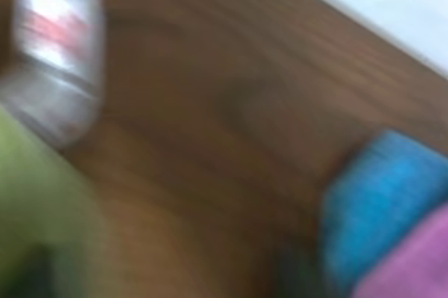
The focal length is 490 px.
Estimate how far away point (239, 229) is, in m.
0.275
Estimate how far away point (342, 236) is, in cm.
28.0
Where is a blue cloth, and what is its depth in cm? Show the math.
Position in the image: (400, 179)
Edge pixels: (321, 249), (438, 154)
Apparent size = sqrt((438 - 321)^2 + (249 - 154)^2) = 151 px
Physical size: about 9.2 cm
Distance from the camera = focal length * physical size / apparent size = 490 * 9.2 / 151 = 29.9 cm
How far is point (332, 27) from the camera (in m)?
0.328
